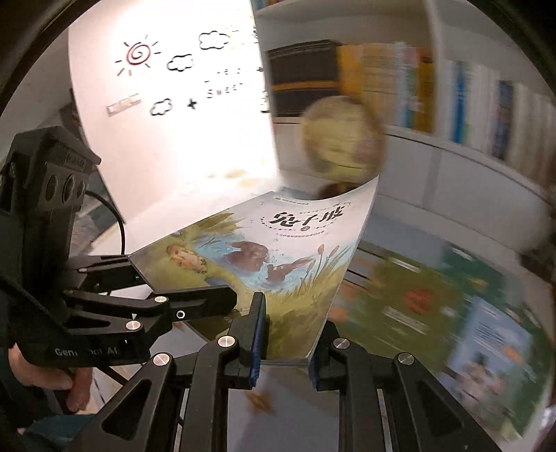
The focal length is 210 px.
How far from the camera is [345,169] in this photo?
370 mm

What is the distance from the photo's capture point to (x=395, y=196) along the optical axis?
0.503 metres

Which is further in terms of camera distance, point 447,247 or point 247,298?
point 447,247

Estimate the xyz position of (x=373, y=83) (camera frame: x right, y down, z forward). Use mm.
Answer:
(230, -399, 379)

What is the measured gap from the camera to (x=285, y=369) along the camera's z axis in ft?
0.817

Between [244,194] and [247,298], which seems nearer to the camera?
[247,298]

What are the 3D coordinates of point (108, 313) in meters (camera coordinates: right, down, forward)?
(-0.082, 0.032, 0.074)

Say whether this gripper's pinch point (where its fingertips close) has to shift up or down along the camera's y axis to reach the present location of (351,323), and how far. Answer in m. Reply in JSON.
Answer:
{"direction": "down", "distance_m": 0.074}

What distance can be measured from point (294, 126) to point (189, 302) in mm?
601

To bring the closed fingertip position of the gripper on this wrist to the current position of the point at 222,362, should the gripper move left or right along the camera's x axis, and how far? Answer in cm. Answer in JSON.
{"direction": "left", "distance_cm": 2.2}

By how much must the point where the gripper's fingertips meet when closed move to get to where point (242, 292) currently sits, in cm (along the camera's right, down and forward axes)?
(-2.8, -0.3, 1.9)

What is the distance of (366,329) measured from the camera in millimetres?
269

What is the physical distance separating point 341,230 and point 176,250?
0.477 feet

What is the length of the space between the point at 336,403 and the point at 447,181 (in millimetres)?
504

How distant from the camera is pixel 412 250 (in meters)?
0.365

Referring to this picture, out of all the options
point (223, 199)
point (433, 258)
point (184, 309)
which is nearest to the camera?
point (184, 309)

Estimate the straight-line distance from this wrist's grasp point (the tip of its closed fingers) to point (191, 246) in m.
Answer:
0.108

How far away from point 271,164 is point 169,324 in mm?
739

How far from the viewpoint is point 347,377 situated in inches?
2.39

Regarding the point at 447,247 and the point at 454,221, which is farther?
the point at 454,221

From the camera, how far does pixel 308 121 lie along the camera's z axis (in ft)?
1.162

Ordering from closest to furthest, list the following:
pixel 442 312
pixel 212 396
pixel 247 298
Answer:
pixel 212 396
pixel 247 298
pixel 442 312

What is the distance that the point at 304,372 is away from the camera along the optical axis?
0.796 ft

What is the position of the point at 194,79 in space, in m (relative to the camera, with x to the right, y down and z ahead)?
(-0.668, -1.292, 1.188)

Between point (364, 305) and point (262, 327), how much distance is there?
25.0 centimetres

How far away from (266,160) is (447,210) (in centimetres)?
66.2

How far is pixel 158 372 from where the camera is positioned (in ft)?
0.188
